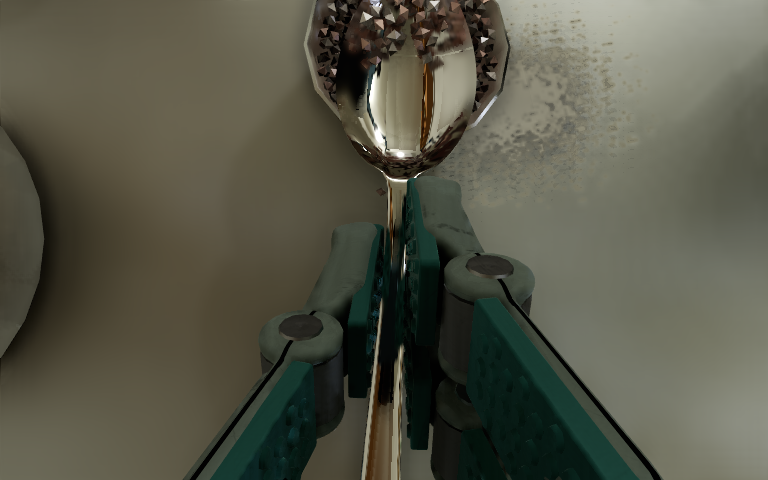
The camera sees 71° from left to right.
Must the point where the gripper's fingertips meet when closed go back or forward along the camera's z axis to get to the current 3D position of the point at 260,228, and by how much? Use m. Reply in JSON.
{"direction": "forward", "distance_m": 0.059}

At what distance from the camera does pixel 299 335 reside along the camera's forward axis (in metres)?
0.091

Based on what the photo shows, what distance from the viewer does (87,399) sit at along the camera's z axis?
179 mm

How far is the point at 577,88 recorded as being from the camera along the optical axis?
0.663 ft

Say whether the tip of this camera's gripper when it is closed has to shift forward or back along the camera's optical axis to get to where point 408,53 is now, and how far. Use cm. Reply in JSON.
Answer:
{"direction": "forward", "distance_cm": 3.0}

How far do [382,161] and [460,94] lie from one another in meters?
0.030

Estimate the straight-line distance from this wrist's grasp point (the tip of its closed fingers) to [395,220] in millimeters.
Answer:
20

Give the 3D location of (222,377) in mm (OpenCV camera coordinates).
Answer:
(-55, 47, 183)

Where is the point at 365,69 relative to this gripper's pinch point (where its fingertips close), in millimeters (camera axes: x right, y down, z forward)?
(-8, -61, 27)

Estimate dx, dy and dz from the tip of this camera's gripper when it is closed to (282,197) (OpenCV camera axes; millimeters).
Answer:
(-38, -26, 60)

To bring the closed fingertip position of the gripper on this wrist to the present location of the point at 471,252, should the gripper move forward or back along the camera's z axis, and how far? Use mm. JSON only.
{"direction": "back", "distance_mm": 34}

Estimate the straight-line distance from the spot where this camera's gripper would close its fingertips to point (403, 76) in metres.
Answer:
0.067

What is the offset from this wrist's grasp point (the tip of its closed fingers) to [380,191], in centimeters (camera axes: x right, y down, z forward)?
(-0.3, -2.8, 5.9)

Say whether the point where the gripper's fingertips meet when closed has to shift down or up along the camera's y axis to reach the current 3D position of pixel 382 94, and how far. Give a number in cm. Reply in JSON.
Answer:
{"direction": "up", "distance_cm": 5.4}

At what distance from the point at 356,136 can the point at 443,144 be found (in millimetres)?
25

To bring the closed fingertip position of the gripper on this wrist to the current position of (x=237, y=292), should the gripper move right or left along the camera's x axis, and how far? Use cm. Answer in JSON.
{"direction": "left", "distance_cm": 5.3}

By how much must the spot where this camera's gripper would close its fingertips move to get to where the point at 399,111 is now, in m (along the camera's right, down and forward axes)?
(0.002, -0.049, 0.029)

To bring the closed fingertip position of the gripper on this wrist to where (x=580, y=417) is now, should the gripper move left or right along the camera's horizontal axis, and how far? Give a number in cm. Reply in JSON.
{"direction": "right", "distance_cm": 1.9}

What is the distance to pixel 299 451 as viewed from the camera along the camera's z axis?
3.30 inches

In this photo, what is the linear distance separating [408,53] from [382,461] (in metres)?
0.118
